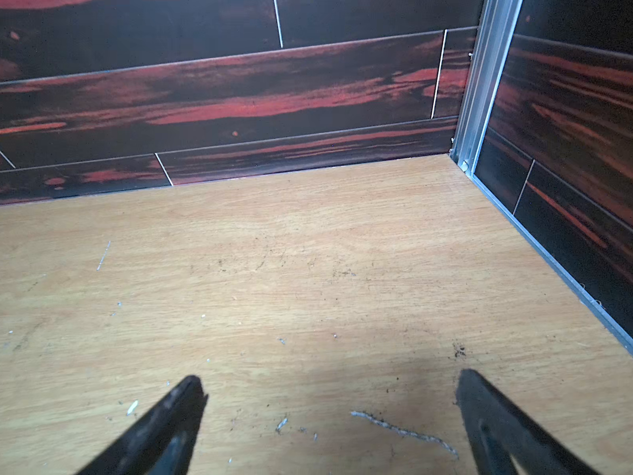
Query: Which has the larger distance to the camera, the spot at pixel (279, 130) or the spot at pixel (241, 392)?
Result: The spot at pixel (279, 130) is further.
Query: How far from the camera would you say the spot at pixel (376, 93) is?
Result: Depth: 396 mm.
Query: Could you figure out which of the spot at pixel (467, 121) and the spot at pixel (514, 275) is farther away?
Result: That would be the spot at pixel (467, 121).
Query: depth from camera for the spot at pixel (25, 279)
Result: About 310 mm from the camera.
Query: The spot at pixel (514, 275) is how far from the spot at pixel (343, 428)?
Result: Best guess: 203 mm.
